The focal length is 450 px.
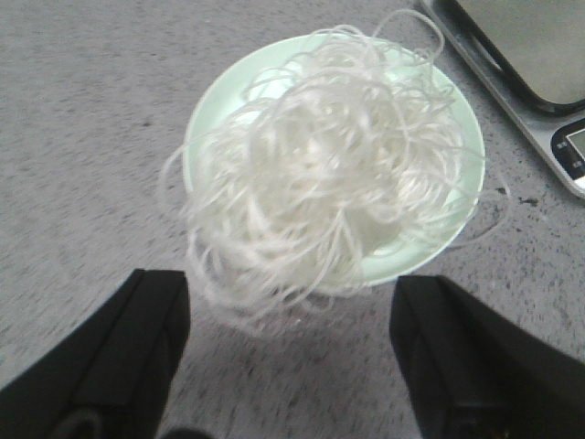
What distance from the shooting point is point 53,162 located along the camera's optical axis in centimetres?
30.2

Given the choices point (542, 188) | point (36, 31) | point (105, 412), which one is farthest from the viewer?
point (36, 31)

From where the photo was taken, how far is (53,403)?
2.65 inches

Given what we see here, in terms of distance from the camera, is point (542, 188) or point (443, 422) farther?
point (542, 188)

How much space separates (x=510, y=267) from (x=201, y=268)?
0.176 meters

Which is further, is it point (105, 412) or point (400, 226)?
point (400, 226)

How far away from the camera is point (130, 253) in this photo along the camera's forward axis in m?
0.269

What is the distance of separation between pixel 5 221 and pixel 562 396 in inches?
12.17

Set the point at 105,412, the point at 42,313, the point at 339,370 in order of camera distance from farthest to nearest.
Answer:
1. the point at 42,313
2. the point at 339,370
3. the point at 105,412

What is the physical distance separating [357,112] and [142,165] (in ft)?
0.481

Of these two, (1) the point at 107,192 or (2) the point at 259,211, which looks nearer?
(2) the point at 259,211

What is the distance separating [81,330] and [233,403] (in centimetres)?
16.3

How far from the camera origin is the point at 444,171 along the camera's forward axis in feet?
0.901

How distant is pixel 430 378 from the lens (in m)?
0.084

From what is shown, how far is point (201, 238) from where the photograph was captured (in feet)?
0.892

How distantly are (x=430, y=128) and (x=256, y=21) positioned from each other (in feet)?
0.555

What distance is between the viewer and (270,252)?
24.2 cm

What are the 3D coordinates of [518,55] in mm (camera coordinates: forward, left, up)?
(285, -142, 91)

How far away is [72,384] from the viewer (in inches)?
2.81

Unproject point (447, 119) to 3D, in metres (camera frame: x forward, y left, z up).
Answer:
(0.290, -0.099, 0.051)

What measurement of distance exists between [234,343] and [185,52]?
0.731 ft

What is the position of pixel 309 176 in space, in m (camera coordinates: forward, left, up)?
(0.240, -0.009, 0.012)

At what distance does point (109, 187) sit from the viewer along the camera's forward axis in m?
0.291
